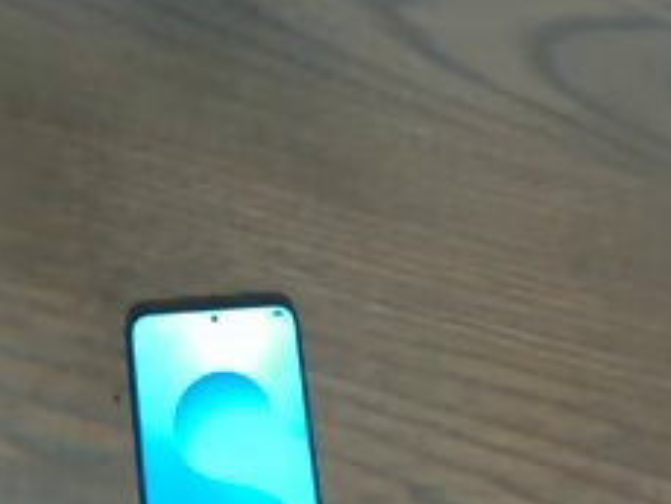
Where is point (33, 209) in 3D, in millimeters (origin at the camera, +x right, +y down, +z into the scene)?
(-129, -18, 397)

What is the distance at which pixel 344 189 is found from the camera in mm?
454

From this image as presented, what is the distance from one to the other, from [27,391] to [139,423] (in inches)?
1.85

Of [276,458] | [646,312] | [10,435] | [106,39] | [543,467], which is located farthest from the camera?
[646,312]

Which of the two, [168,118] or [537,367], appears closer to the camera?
[168,118]

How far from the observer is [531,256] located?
0.484m

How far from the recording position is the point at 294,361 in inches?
16.34

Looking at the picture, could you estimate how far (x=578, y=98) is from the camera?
0.519 m

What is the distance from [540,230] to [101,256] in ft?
0.727

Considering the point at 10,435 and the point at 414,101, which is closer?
the point at 10,435

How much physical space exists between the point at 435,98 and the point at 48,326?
0.733 feet

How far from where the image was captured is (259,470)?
39.8 centimetres

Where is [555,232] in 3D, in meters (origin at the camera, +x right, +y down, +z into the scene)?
(0.110, -0.010, 0.493)

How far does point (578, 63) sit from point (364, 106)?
0.440 feet

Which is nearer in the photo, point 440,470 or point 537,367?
point 440,470

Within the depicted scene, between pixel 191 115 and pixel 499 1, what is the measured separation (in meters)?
0.188

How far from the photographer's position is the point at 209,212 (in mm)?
426

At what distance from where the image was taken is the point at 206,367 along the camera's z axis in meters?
0.400

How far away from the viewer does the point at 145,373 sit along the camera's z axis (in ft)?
1.284

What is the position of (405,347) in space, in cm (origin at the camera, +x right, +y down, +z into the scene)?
(3.2, 4.4, 44.6)

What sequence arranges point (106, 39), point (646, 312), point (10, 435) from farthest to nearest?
point (646, 312) → point (106, 39) → point (10, 435)

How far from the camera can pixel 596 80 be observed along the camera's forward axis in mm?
528

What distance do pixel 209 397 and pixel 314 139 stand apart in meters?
0.135
